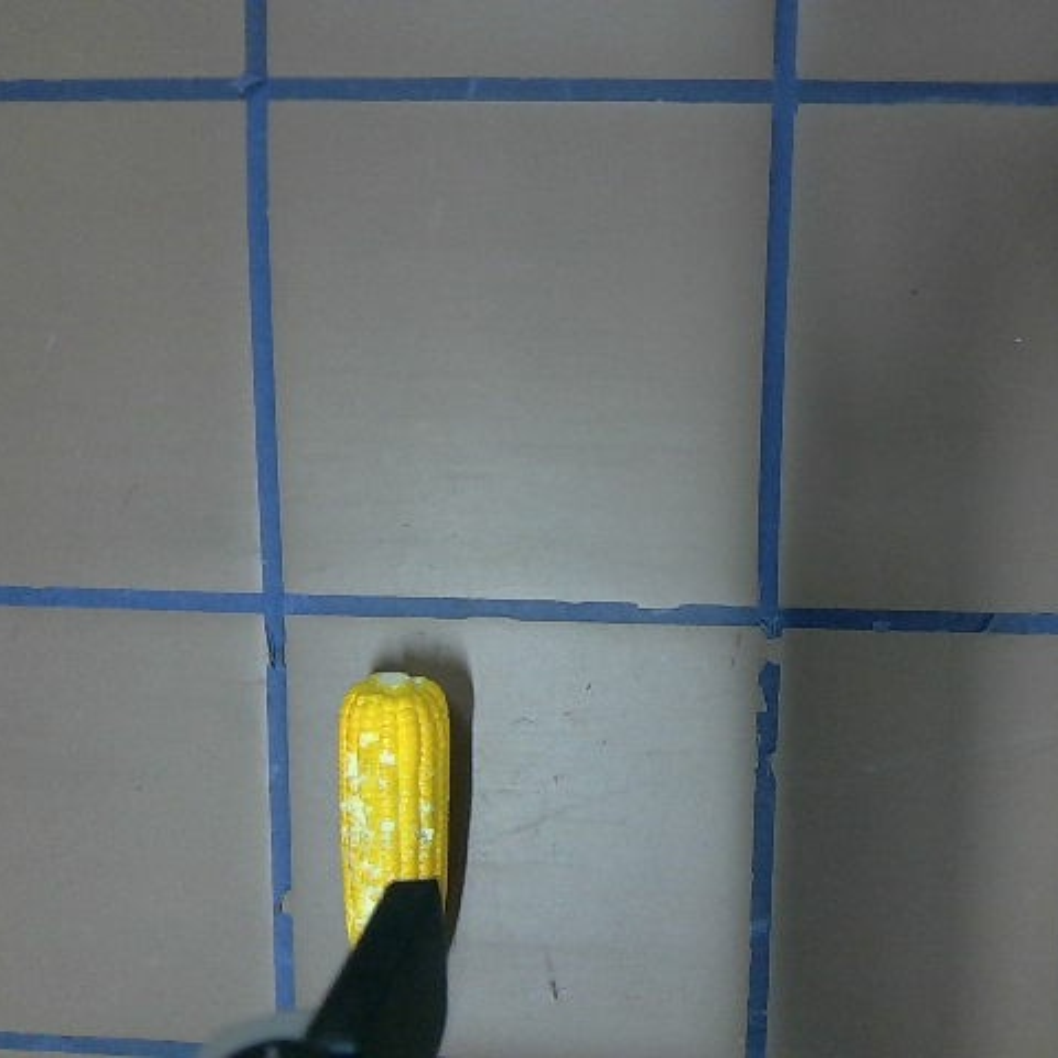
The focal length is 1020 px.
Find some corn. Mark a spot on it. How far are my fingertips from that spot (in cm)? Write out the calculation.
Where the fingertips would meet: pixel (746, 899), depth ≈ 16.0 cm
Corn: pixel (393, 726), depth ≈ 45.3 cm
Ahead = object depth - fingertip depth = 45.3 - 16.0 = 29.3 cm
Right of the fingertips ≈ -13.4 cm
Down from the fingertips ≈ 2.8 cm
Straight-line distance = sqrt(ahead^2 + right^2 + down^2) = sqrt(29.3^2 + (-13.4)^2 + 2.8^2) = 32.3 cm
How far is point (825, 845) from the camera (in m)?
0.500
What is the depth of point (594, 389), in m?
0.475
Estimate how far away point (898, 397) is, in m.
0.470
